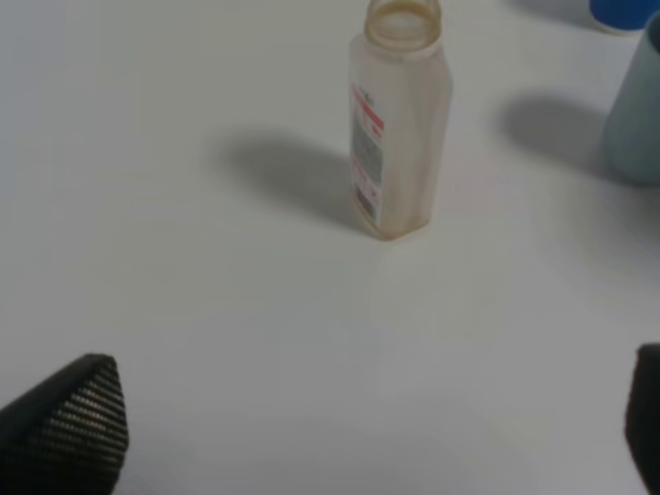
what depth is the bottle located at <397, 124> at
31.4 cm.
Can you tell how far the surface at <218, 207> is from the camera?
41.0 cm.
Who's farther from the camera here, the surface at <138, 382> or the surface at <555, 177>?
The surface at <555, 177>.
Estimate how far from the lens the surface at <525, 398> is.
32.2 cm.
